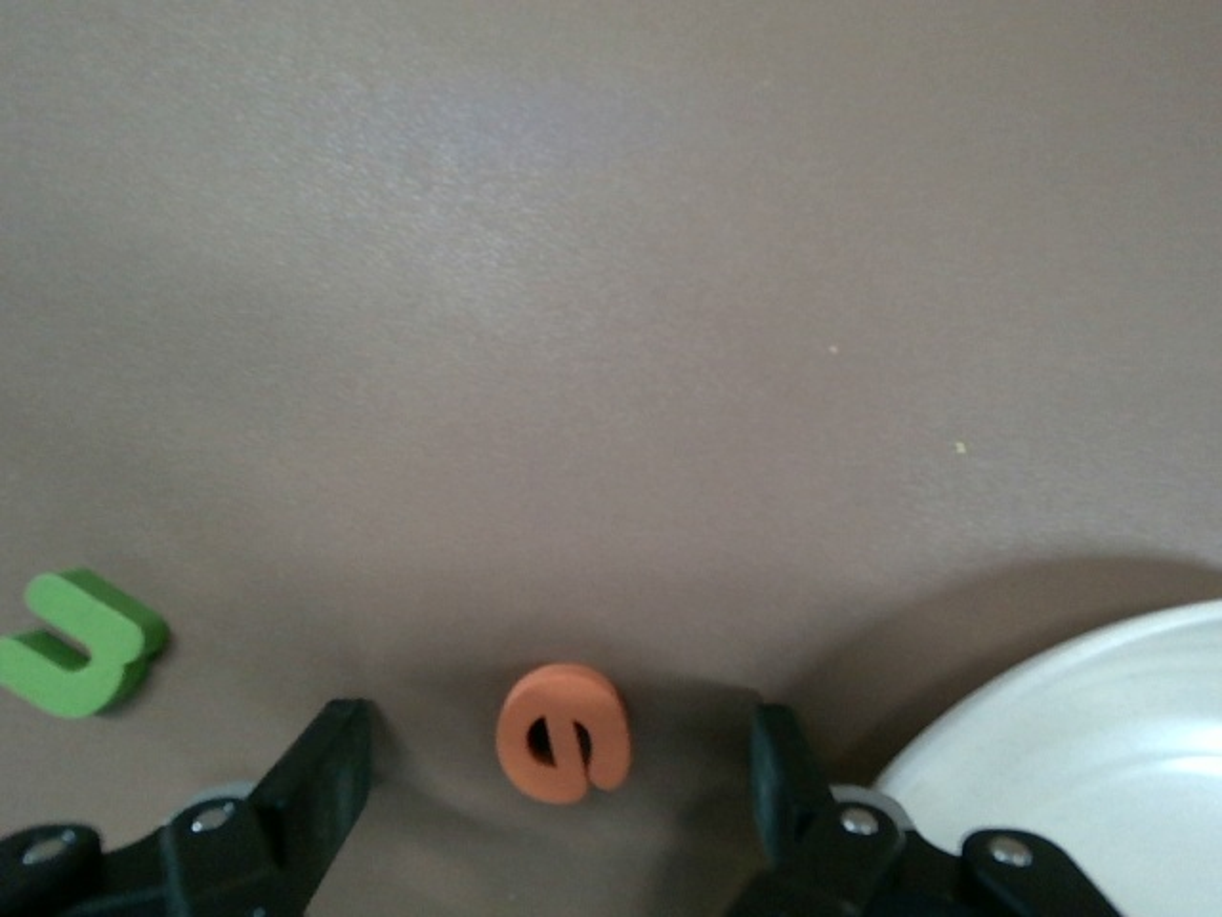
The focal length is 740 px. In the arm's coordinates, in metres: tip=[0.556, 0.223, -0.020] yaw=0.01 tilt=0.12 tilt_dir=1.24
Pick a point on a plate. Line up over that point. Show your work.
Plate: at (1089, 749)
Going straight down, the gripper lands at: (567, 730)
Offset right in the picture ≈ 0.103 m
Offset up in the picture ≈ 0.001 m
Picture right, in the arm's axes = (cos(yaw), sin(yaw)) = (cos(0.01), sin(0.01)) = (1.000, 0.010)
Picture up, in the arm's axes = (-sin(yaw), cos(yaw)) = (-0.010, 1.000)
Move = offset right × picture right + offset up × picture up = 0.103 × (1.000, 0.010) + 0.001 × (-0.010, 1.000) = (0.103, 0.002) m
Target = tip + move = (0.556, 0.223) + (0.103, 0.002) = (0.659, 0.225) m
Length of the move = √(0.103² + 0.002²) = 0.103 m
Lined up before moving (within 0.02 m)? 0.103 ≥ 0.02, so no
